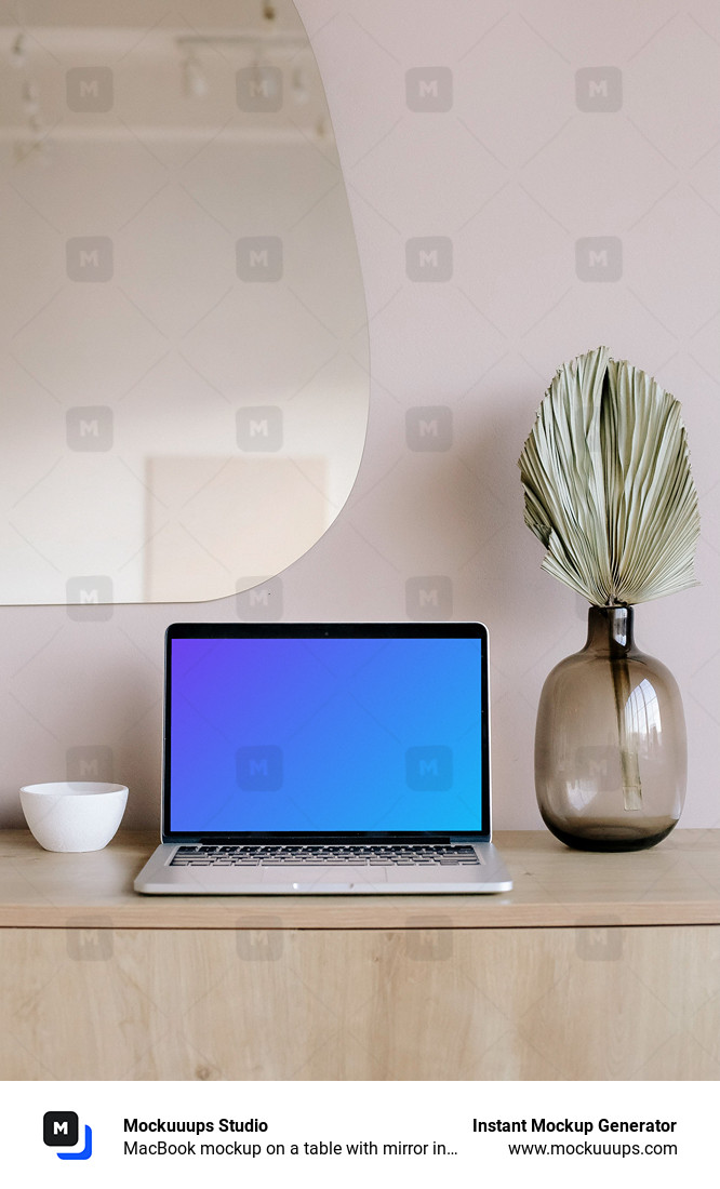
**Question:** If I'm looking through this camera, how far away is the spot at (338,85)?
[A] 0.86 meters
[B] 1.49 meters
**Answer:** B

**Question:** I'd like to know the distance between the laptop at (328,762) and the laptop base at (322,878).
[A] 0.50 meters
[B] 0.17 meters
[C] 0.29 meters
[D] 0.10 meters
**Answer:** B

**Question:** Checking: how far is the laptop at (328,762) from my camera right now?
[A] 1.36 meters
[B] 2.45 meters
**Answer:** A

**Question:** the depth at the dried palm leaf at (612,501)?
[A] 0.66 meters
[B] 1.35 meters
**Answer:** B

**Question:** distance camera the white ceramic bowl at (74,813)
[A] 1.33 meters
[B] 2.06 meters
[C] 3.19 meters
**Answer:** A

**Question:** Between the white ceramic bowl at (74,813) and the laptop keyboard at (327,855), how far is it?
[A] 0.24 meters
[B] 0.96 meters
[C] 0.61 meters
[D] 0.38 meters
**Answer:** A

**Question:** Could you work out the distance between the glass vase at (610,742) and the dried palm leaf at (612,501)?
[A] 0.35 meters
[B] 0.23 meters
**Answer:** B

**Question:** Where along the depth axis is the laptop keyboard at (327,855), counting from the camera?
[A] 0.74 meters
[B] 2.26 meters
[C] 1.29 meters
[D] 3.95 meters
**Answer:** C

